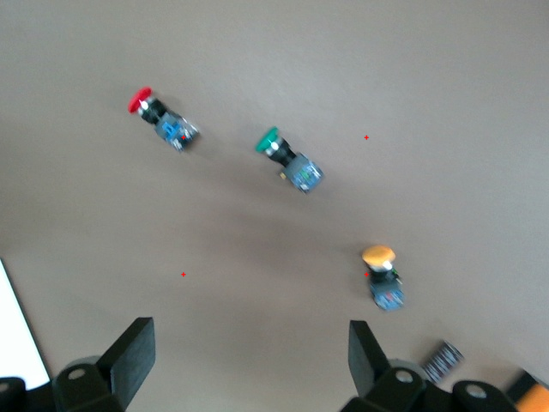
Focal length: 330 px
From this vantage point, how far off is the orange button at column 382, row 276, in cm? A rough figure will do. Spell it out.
Forty-three centimetres.
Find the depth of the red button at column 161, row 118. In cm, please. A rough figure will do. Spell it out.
Thirty-eight centimetres.
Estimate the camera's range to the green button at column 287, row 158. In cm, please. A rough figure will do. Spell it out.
Forty centimetres.
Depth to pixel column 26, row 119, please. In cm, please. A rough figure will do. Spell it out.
Forty-two centimetres.
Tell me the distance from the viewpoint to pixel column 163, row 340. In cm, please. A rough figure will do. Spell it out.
Forty-nine centimetres.
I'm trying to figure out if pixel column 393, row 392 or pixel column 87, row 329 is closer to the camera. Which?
Pixel column 393, row 392.
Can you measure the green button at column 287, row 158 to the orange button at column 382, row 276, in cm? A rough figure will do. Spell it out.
Twenty centimetres.
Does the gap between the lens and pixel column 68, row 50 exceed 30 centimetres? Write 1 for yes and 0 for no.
1
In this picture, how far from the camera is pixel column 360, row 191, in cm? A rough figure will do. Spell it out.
Forty-three centimetres.
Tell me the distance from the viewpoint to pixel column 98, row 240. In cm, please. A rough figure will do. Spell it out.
Forty-five centimetres.
